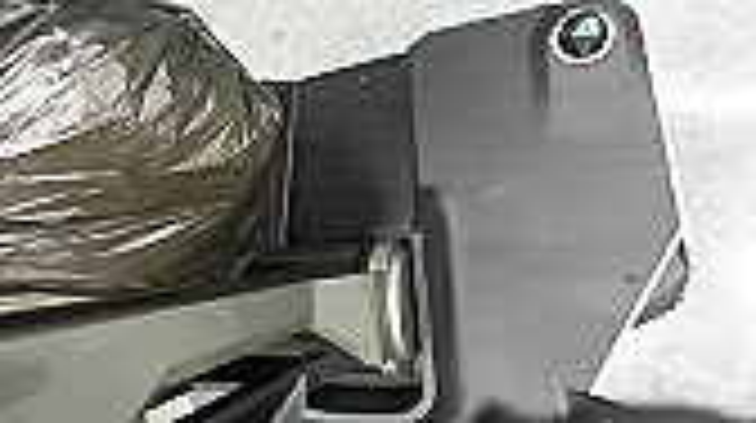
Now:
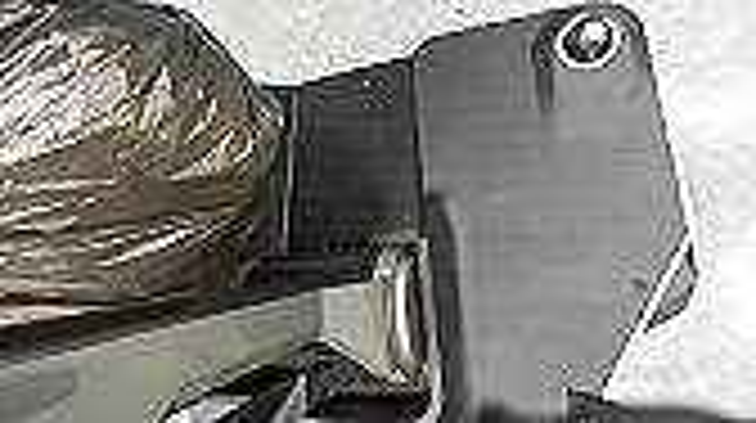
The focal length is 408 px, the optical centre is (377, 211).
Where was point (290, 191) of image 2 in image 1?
[289, 185]
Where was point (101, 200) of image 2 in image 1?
[102, 191]
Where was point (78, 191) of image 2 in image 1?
[79, 182]
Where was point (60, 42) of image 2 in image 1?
[61, 38]
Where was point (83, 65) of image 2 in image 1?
[83, 60]
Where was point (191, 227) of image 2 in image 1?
[190, 218]
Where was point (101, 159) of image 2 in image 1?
[101, 151]
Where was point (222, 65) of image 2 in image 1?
[221, 60]
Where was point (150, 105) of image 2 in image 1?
[149, 100]
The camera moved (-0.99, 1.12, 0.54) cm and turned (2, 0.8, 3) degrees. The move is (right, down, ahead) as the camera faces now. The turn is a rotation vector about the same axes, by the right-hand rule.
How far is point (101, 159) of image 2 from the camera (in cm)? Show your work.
Match in image 1: (101, 151)
Lens distortion: small
Without the rotation = (101, 151) rotated by (-2, -0.8, -3) degrees = (91, 180)
Disparity in y = 180 − 159 = 21 px
Pixels from centre = 180 − 211 = -31 px
Depth = (focal length × move down − pixels from centre × move ahead) ÷ disparity = (408 × 1.12 − (-31) × 0.54) ÷ 21 = (456.96 − (-16.74)) ÷ 21 = 473.7 ÷ 21 = 22.6 cm
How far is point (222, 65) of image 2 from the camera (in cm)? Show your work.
Match in image 1: (221, 60)
Lens distortion: small
Without the rotation = (221, 60) rotated by (-2, -0.8, -3) degrees = (209, 84)
Disparity in y = 84 − 65 = 19 px
Pixels from centre = 84 − 211 = -127 px
Depth = (focal length × move down − pixels from centre × move ahead) ÷ disparity = (408 × 1.12 − (-127) × 0.54) ÷ 19 = (456.96 − (-68.58)) ÷ 19 = 525.54 ÷ 19 = 27.7 cm
